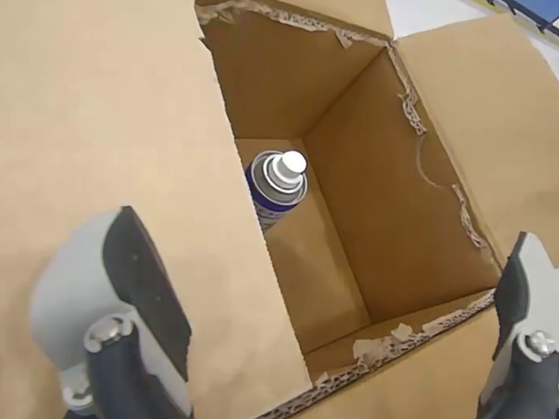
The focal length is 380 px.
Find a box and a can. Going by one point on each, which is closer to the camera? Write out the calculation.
Box: at (51, 114), depth ≈ 13.7 cm
Can: at (273, 189), depth ≈ 26.3 cm
Comparison: 13.7 < 26.3
Closer: box
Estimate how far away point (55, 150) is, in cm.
13.4
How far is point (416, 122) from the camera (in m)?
0.317
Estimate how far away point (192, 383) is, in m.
0.130
